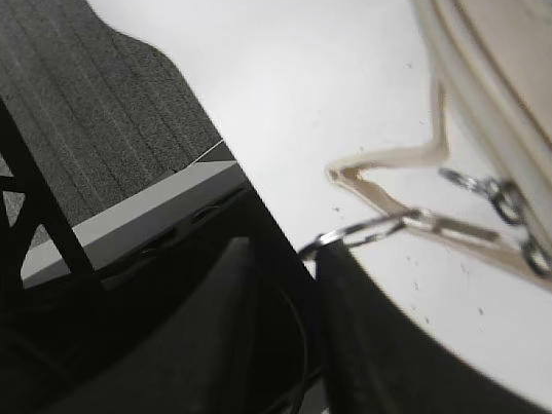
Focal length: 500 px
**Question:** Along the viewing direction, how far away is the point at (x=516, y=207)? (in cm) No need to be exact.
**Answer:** The point at (x=516, y=207) appears at a camera distance of 21 cm.

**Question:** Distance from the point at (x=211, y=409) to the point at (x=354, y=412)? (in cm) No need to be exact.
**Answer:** Measured point to point, the point at (x=354, y=412) and the point at (x=211, y=409) are 2 cm apart.

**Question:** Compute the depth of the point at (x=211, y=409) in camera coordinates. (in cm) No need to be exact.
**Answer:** The depth of the point at (x=211, y=409) is 6 cm.

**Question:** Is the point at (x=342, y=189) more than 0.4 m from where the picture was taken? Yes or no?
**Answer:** no

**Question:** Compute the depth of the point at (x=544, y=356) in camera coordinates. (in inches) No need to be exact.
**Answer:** From the lens, the point at (x=544, y=356) is about 9 in away.

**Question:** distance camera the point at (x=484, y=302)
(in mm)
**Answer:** Seen from the camera, the point at (x=484, y=302) lies at a depth of 223 mm.

